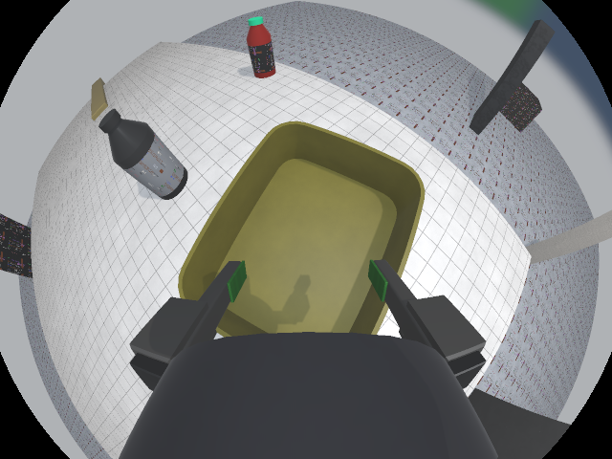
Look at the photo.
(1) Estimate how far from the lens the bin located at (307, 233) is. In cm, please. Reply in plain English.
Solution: The camera is separated from the bin located at (307, 233) by 26.6 centimetres.
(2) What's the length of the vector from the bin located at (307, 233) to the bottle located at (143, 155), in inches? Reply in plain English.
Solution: As the crow flies, the bin located at (307, 233) to the bottle located at (143, 155) is 9.6 inches.
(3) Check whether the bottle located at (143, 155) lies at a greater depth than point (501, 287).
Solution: No.
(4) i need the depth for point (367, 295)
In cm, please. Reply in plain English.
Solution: In this image, the depth of point (367, 295) is roughly 23.8 centimetres.
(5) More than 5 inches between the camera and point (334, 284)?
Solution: Yes.
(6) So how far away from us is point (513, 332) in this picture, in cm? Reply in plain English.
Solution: In this image, the depth of point (513, 332) is roughly 81.5 centimetres.
